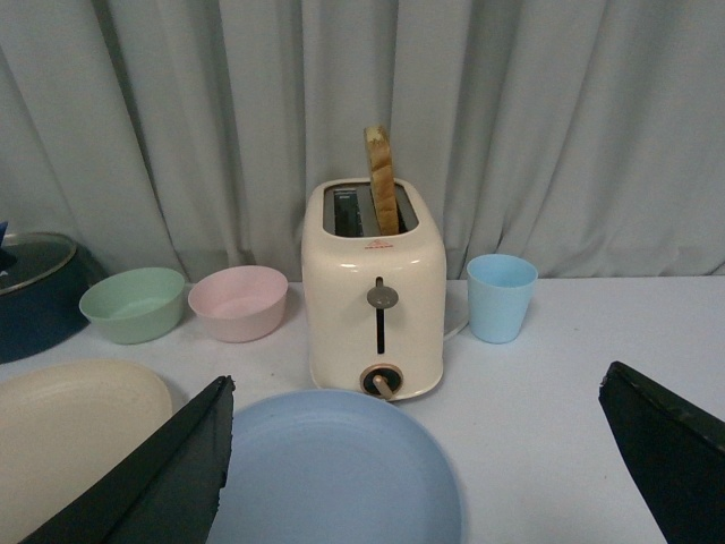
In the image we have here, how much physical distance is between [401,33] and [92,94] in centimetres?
33.2

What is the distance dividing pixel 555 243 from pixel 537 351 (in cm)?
16.6

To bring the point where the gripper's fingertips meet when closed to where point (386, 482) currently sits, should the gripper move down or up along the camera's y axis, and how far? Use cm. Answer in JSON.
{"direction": "down", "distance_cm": 14.0}

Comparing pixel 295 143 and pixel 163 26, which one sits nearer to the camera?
pixel 163 26

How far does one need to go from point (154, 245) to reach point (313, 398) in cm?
33.1

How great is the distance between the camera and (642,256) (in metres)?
0.611

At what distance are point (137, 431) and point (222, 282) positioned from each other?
0.222 m

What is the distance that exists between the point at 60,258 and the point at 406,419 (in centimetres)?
43.9

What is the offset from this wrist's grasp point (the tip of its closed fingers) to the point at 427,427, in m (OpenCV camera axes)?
(0.051, 0.115, 0.310)

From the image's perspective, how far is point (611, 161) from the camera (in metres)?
0.529

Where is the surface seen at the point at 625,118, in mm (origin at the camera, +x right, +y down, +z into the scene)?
(295, -179, 502)

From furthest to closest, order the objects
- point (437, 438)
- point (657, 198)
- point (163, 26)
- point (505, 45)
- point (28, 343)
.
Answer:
point (657, 198) → point (28, 343) → point (505, 45) → point (163, 26) → point (437, 438)

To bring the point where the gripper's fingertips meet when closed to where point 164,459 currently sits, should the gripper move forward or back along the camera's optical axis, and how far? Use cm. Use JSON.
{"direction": "back", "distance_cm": 2.5}

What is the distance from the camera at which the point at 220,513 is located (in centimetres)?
33.9

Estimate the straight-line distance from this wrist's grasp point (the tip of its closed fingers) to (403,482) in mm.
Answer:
292

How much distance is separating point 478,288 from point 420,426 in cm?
17.7

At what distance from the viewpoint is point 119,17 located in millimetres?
450

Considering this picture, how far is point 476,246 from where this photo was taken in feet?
1.929

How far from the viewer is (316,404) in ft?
1.349

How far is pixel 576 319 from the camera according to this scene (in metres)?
0.556

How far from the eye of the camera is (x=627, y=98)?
1.604ft

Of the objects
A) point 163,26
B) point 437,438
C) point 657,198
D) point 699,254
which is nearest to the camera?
point 437,438

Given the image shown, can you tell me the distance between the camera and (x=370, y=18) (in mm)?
437

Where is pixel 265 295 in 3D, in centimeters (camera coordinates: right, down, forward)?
(-12.7, 2.3, 58.8)

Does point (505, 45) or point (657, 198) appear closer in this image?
point (505, 45)

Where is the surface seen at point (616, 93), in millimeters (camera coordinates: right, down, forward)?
(275, -199, 484)

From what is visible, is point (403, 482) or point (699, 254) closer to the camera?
point (403, 482)
